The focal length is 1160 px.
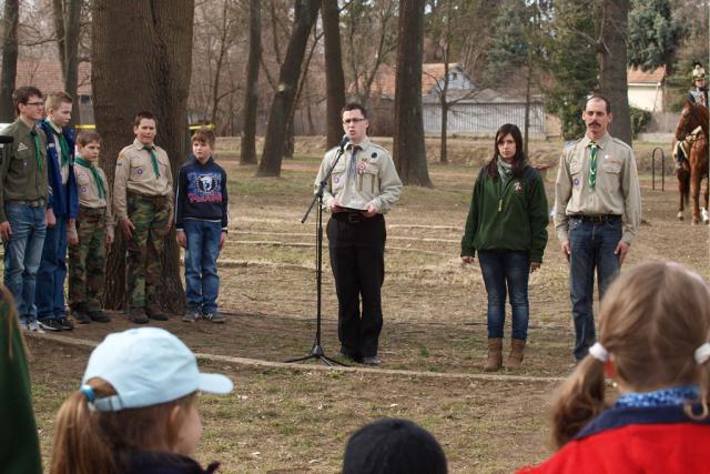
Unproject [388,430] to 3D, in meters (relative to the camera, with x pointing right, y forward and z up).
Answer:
(0.08, 2.73, -0.45)

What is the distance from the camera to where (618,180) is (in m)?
8.41

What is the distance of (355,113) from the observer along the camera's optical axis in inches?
346

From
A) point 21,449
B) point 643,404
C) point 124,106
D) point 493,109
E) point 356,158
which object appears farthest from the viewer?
point 493,109

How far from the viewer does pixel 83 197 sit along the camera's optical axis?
9.72 meters

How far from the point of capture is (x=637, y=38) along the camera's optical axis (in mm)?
58219

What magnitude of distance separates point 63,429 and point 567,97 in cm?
4941

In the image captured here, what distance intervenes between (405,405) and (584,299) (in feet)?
6.06

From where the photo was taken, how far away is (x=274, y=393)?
25.2ft

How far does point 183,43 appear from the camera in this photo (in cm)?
1095

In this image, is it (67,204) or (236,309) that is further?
(236,309)

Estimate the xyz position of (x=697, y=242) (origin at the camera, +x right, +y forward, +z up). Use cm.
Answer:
(541, 1839, -9)

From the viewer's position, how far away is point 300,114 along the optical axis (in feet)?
241

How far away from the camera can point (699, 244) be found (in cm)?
1806

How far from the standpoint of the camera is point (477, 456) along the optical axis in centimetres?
623

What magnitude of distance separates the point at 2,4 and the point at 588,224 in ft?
110

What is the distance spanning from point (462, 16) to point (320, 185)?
134ft

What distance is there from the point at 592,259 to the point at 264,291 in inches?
212

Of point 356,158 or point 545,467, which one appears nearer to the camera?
point 545,467

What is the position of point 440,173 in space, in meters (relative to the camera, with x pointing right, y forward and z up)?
(2.98, 40.34, 2.19)

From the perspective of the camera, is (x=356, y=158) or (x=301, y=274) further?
(x=301, y=274)

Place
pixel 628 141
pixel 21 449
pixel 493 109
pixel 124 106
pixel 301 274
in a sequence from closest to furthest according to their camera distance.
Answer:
pixel 21 449
pixel 124 106
pixel 301 274
pixel 628 141
pixel 493 109

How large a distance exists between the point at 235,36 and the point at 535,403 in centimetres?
4737
